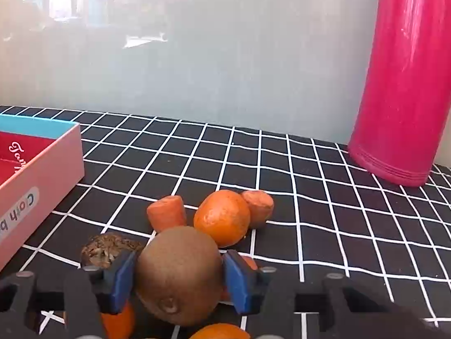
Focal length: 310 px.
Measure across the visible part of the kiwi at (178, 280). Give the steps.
True span ≈ 4.4 cm
Edge pixels: (178, 226), (178, 324)
Span in pixels = 324 - 226 = 98 px
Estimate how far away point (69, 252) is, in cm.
20.7
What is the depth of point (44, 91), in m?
0.50
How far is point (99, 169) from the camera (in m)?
0.30
